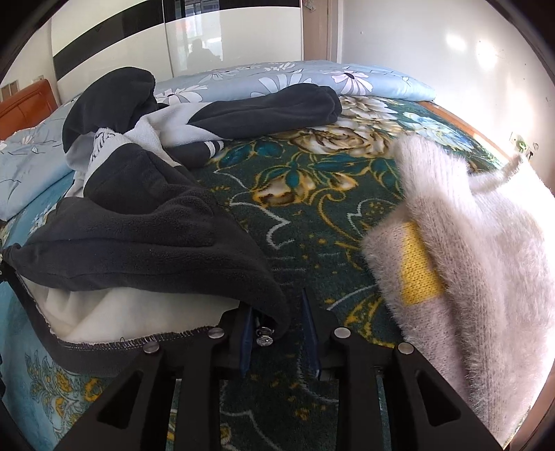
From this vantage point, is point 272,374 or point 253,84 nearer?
point 272,374

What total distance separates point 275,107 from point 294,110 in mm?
30

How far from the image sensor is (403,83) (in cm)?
44.7

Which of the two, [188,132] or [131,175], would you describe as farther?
[188,132]

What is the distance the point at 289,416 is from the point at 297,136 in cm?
31.1

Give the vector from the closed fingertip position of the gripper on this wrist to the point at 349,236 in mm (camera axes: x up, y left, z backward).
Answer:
(38, -56, -29)

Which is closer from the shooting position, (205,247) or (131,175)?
(205,247)

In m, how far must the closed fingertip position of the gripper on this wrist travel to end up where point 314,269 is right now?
0.033

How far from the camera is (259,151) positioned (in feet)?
0.836

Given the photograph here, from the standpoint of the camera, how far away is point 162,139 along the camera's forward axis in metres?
0.231

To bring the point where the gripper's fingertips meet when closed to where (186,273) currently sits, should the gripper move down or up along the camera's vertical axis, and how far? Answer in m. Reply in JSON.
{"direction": "up", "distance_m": 0.018}

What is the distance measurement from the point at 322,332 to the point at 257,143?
261mm

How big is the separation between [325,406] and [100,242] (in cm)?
15.8

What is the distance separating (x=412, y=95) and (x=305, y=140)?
22.53 inches

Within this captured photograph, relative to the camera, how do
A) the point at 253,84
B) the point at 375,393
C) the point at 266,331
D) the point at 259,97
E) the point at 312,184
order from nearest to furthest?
the point at 375,393 < the point at 266,331 < the point at 312,184 < the point at 259,97 < the point at 253,84

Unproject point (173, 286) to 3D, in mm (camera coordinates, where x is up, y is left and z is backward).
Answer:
(-25, 54, -100)

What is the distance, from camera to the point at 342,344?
70 millimetres

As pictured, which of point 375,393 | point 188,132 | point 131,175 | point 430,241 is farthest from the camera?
point 188,132

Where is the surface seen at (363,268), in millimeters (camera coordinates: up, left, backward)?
(-21, -60, -139)

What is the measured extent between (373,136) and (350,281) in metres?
0.266

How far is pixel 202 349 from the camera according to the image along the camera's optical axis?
0.217 ft

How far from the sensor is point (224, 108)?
26.5 cm

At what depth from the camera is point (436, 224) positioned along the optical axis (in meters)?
0.084

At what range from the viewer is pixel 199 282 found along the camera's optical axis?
100 mm

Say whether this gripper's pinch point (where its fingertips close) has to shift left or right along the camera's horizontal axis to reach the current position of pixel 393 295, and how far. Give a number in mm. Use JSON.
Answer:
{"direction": "right", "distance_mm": 63}

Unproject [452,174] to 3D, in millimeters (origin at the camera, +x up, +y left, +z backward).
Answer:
(43, -118, -101)

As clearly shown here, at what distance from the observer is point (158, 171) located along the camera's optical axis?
15.4 centimetres
